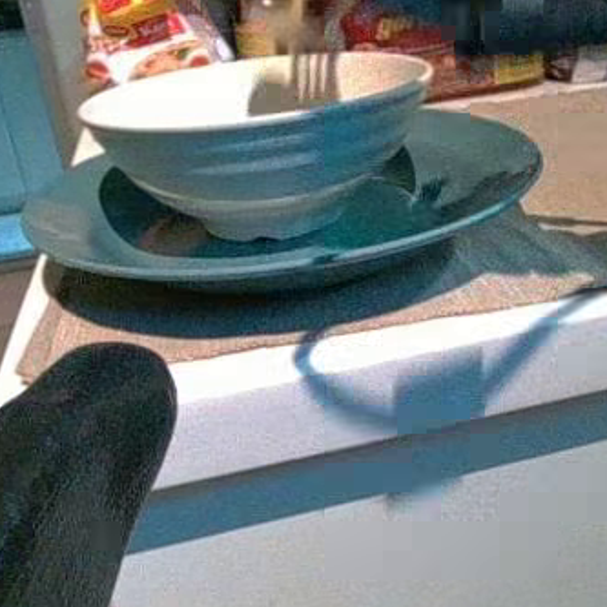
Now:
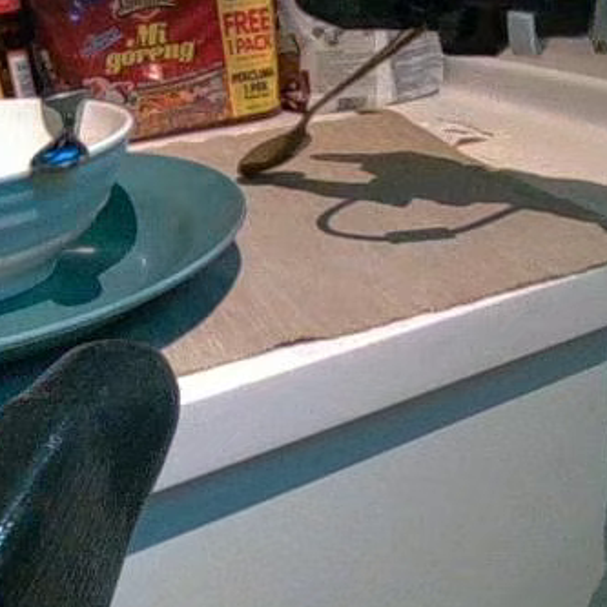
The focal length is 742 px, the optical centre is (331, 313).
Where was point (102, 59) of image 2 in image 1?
[375, 25]
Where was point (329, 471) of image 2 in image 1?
[606, 437]
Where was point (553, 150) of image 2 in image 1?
out of view
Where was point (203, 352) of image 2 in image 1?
[496, 295]
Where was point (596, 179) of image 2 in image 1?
out of view
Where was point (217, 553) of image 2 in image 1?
[482, 505]
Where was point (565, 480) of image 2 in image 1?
out of view
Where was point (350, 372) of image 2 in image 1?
out of view
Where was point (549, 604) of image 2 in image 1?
out of view
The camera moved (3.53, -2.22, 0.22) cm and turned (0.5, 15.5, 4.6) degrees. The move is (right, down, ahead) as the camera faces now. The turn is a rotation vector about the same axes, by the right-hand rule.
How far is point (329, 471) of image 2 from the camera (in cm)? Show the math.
In image 1: (606, 437)
Lens distortion: small
Corrected for the turn = (606, 437) rotated by (-0.5, -15.5, -4.6) degrees = (403, 423)
Shift in x = 403 - 329 = 74 px
Pixels from centre = 403 - 331 = 72 px
Depth = (focal length * move right - pixels from centre * move ahead) / shift = (742 * 3.53 - 72 * 0.22) / 74 = (2619.26 - 15.84) / 74 = 2603.42 / 74 = 35.2 cm
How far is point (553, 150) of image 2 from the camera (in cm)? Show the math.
In image 1: out of view, so can't triangulate
Estimated depth: about 52.3 cm
